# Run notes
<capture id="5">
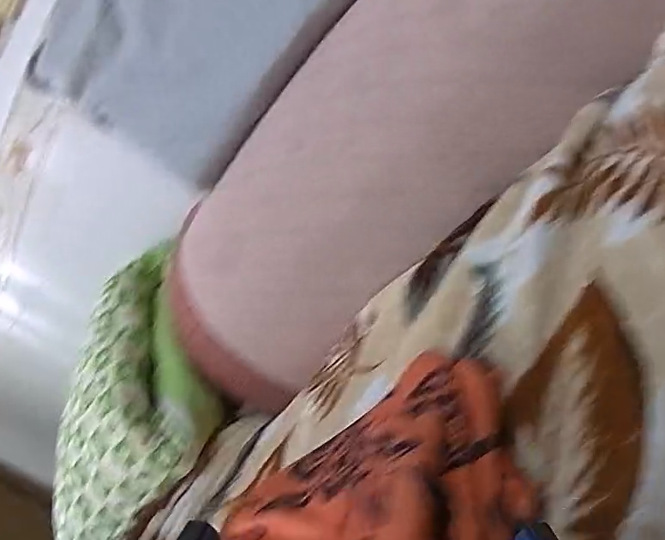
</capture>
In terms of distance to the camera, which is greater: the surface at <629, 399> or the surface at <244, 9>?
the surface at <244, 9>

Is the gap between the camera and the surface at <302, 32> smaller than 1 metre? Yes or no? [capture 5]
yes

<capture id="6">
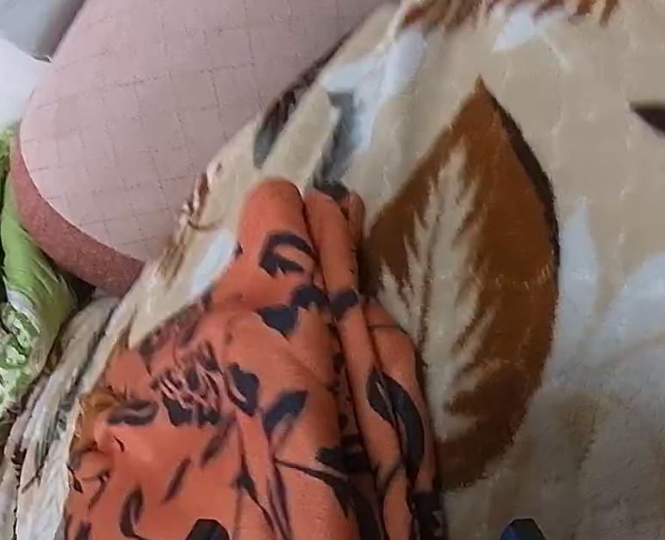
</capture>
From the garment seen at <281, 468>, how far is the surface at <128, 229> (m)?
0.436 metres

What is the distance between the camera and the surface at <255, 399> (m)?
0.148 metres

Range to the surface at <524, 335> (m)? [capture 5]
0.295 metres

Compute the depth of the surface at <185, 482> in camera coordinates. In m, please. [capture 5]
0.617 metres

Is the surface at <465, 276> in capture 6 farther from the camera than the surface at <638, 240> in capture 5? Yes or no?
no

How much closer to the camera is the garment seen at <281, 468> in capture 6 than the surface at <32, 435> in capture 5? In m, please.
1.077 metres

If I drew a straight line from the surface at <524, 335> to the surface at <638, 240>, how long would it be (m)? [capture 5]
0.089 metres

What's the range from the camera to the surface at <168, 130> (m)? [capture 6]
0.446 metres

